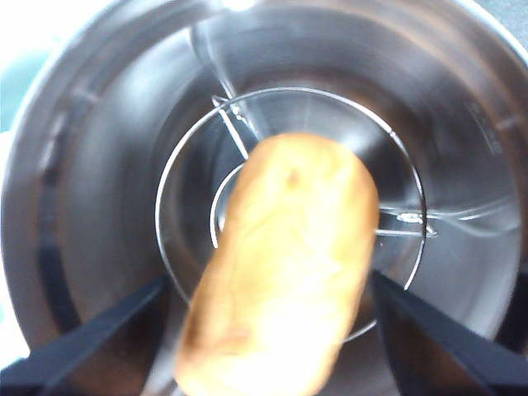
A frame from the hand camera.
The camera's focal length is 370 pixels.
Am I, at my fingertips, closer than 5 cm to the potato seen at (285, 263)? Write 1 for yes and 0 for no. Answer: 1
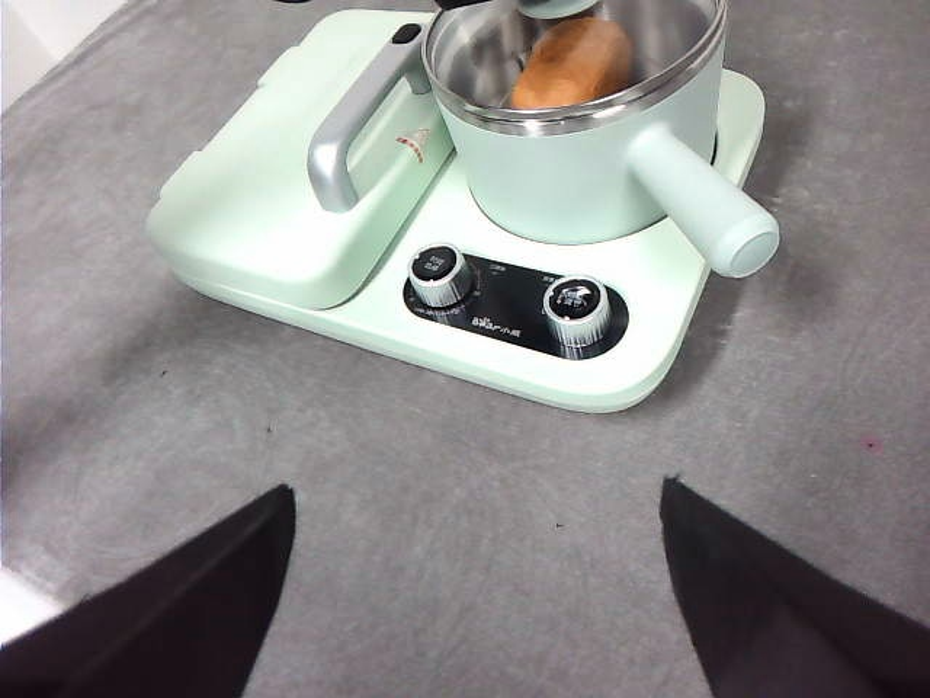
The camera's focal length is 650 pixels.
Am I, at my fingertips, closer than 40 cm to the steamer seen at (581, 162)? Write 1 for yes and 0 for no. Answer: 1
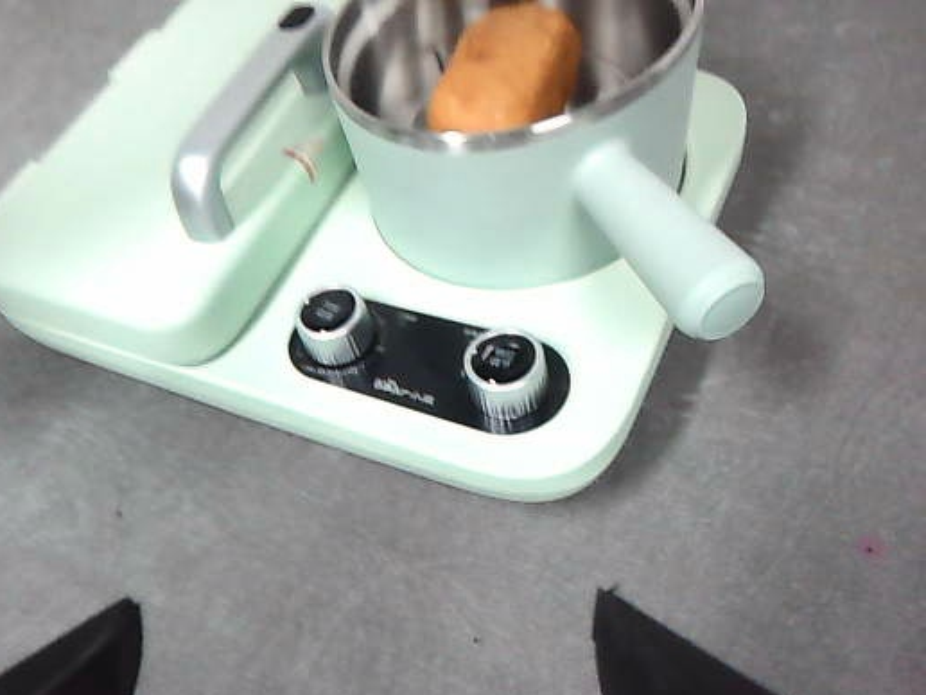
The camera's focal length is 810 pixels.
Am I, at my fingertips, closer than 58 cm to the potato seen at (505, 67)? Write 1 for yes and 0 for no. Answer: 1
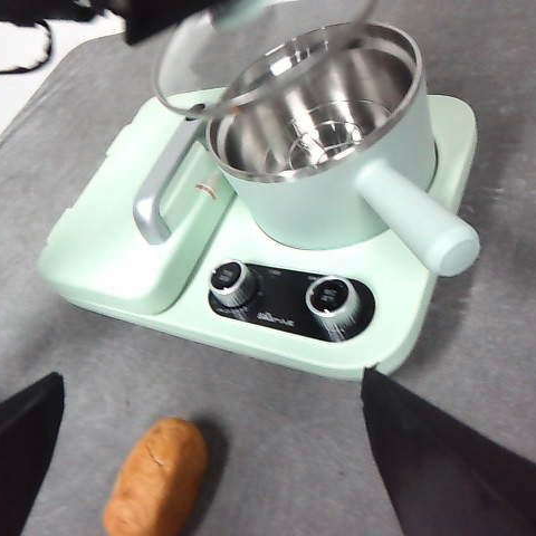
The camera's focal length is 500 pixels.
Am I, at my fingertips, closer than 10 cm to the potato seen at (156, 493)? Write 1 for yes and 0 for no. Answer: 0
